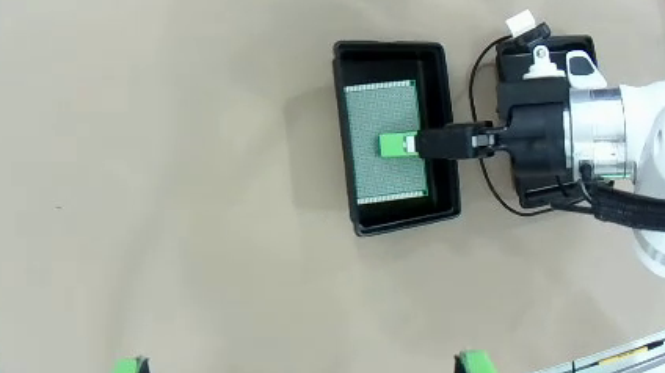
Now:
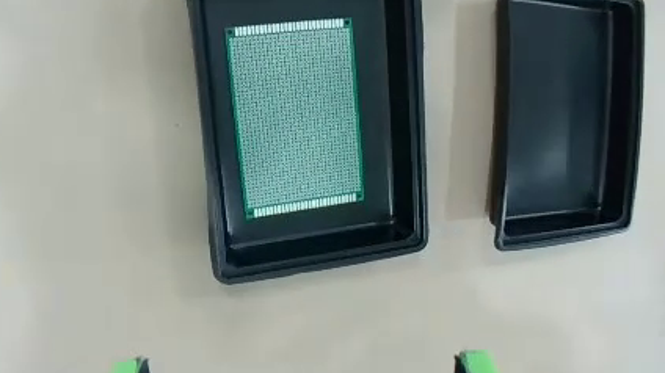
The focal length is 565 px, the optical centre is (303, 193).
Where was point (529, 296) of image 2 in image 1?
[554, 243]
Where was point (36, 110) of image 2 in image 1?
[239, 151]
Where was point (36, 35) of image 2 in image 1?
[235, 108]
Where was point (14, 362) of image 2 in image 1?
[226, 315]
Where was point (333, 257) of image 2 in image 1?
[421, 218]
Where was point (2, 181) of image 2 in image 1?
[219, 195]
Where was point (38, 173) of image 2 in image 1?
[242, 188]
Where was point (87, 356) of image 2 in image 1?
[275, 304]
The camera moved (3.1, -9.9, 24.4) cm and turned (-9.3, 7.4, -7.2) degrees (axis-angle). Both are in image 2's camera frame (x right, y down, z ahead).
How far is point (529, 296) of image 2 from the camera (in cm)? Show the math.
In image 1: (554, 243)
Lens distortion: too large to triangulate
Depth by eye ≈ 43.5 cm
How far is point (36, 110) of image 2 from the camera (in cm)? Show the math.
In image 1: (239, 151)
Lens distortion: too large to triangulate
Depth by eye ≈ 31.0 cm
